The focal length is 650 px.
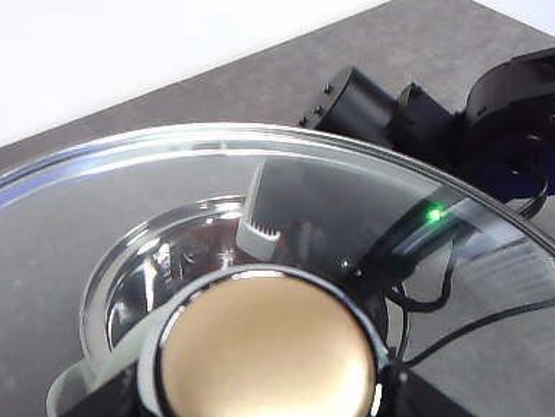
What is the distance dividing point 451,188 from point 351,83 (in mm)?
191

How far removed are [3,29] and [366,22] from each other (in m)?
0.603

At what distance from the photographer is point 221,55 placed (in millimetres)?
1021

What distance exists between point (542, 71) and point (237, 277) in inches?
12.27

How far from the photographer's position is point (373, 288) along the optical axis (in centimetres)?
24.5

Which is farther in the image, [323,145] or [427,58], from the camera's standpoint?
[427,58]

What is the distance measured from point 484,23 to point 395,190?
100.2 cm

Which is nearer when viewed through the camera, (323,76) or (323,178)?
(323,178)

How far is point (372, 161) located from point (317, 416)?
0.141 metres

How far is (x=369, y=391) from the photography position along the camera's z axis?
4.18 inches

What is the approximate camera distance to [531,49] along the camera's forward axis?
1.063m

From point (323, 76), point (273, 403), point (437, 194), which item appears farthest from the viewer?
point (323, 76)

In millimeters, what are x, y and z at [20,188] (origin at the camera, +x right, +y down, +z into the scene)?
(-80, -6, 205)

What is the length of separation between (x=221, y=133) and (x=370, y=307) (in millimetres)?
87

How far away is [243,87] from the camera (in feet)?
3.207

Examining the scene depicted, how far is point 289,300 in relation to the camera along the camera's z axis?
0.384 ft

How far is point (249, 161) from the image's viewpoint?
0.228 m

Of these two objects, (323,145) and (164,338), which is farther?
(323,145)

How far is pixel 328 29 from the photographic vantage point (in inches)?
43.96

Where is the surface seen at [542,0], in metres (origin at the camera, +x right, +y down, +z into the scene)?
(0.606, -0.473, 1.553)

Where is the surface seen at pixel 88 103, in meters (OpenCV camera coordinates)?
(-0.260, -0.144, 0.912)

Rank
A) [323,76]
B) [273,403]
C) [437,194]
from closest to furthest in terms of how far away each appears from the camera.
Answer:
[273,403] → [437,194] → [323,76]

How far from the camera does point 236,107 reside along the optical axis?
93.6 centimetres
